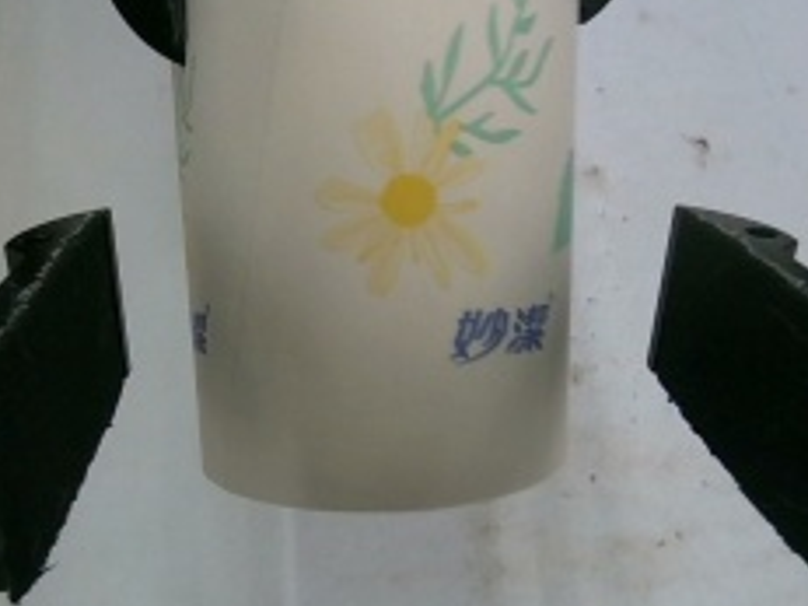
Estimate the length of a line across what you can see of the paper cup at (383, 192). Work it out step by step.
Real span ≈ 4.4 cm
Edge pixels: (184, 187), (569, 197)
Apparent span = √((569 − 184)² + (197 − 187)²) = 385 px
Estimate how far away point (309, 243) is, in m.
0.081
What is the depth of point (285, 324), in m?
0.083
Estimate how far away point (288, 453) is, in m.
0.085
